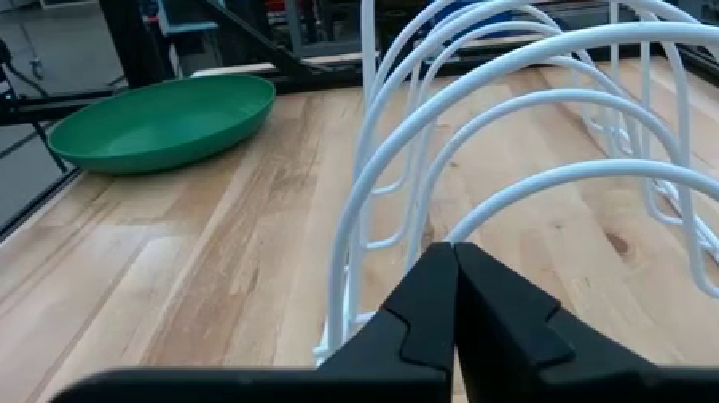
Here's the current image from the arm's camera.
Query: Work out how far the spot at pixel (21, 297) is from the camera's viewpoint. I need it in cm.
Result: The distance between the lens and the spot at pixel (21, 297) is 40.1 cm.
Query: What depth would a depth sensor at the camera report for the spot at pixel (408, 297) (cm)?
Result: The z-distance from the camera to the spot at pixel (408, 297) is 7.8 cm.
Query: camera to the spot at pixel (520, 290) longer than camera to the spot at pixel (558, 215)?
Result: no
Query: I'd like the distance from the camera to the spot at pixel (262, 72). I need it in cm.
Result: From the look of it, the spot at pixel (262, 72) is 77.2 cm from the camera.
Query: Calculate the distance from the spot at pixel (235, 207) to the spot at pixel (558, 215). I need it in cm.
Result: Measured point to point, the spot at pixel (235, 207) and the spot at pixel (558, 215) are 27.5 cm apart.
Query: In three-dimensional space, how far apart are the spot at pixel (262, 72) and the spot at pixel (408, 297) (cm)?
Result: The vector from the spot at pixel (262, 72) to the spot at pixel (408, 297) has a length of 74.1 cm.
